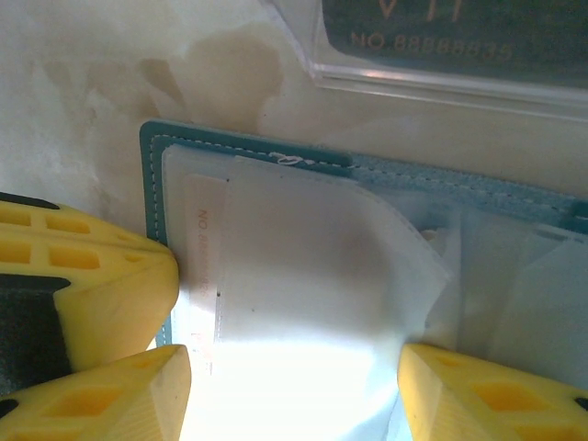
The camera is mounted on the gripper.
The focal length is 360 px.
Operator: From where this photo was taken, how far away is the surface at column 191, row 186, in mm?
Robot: The surface at column 191, row 186 sits about 93 mm away.
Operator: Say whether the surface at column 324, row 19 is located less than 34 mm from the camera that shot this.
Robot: no
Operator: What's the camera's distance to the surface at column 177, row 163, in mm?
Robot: Around 94 mm.
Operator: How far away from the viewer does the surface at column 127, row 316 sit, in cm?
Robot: It's 8.3 cm away.
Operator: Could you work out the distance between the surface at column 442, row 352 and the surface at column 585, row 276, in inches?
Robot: Roughly 1.3 in in a straight line.
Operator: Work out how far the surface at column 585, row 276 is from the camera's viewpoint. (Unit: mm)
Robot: Around 72 mm.
